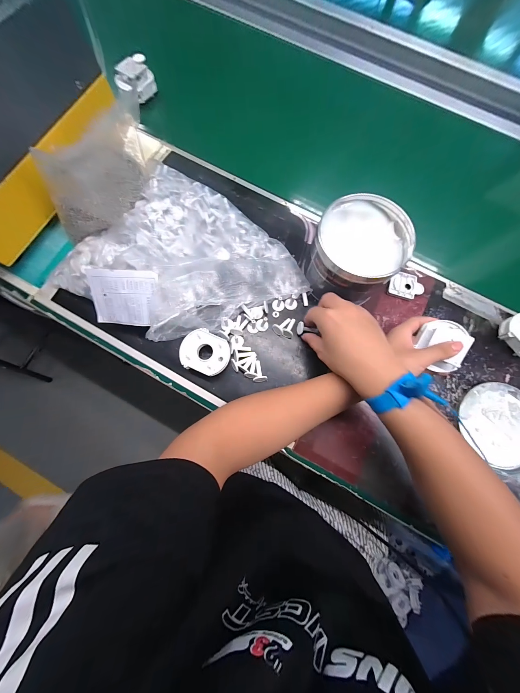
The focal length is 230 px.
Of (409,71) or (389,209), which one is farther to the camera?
(409,71)

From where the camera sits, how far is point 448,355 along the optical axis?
0.286m

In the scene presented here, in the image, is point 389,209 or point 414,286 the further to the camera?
point 414,286

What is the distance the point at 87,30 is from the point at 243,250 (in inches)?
15.59

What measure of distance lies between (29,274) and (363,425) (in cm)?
60.1

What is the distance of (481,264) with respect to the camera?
2.646ft

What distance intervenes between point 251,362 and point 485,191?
78.1 cm

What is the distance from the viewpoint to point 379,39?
58.0 cm

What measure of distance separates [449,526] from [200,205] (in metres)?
0.530

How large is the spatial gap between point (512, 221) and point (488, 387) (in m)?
0.622

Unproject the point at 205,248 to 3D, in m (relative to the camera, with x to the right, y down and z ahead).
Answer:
(-0.089, -0.162, 0.381)

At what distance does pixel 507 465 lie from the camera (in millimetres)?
335

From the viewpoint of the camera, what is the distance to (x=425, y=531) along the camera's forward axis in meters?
0.297

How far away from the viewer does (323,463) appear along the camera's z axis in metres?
0.339

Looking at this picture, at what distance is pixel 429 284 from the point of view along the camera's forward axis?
0.393 m

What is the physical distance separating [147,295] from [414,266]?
44.0 cm

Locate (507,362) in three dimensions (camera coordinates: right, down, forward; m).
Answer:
(0.399, 0.026, 0.372)

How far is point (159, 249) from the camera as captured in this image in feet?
1.170

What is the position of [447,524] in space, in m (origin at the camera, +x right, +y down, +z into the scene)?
(0.192, 0.182, 0.237)

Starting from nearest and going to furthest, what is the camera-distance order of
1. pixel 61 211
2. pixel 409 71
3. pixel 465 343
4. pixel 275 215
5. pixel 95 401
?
pixel 465 343
pixel 61 211
pixel 275 215
pixel 409 71
pixel 95 401

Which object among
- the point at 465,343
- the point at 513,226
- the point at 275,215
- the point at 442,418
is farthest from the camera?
the point at 513,226

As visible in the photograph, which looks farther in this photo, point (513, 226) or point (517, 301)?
point (517, 301)

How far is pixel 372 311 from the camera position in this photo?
1.268 ft
